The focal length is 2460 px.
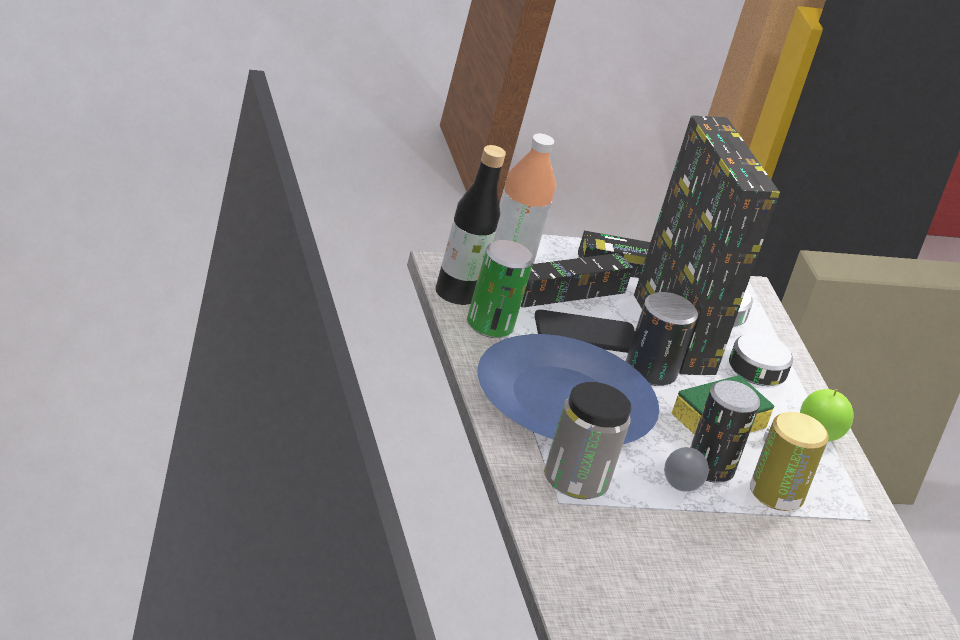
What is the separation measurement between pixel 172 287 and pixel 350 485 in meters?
2.356

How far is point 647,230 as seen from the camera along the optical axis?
5588 mm

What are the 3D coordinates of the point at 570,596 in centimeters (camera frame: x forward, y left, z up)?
(292.0, -10.7, -32.8)

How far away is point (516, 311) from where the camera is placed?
3329 millimetres

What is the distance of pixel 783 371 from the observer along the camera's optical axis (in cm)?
339.2

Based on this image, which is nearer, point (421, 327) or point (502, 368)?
point (502, 368)

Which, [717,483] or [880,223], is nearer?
[717,483]

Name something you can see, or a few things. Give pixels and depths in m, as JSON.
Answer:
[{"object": "can", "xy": [662, 337], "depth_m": 3.289}]

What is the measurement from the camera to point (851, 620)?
3.008 meters

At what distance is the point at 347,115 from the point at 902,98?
1.350 metres

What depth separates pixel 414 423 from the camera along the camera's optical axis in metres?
4.755

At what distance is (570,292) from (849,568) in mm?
605

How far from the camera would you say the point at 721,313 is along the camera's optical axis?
10.922 feet

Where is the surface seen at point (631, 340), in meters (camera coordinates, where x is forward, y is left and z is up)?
(3.402, -0.210, -0.028)

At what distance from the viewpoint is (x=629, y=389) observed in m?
3.293

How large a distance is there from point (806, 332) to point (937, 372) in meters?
0.310

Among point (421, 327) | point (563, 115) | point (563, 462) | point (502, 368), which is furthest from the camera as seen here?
point (563, 115)

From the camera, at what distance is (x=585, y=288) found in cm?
346.6
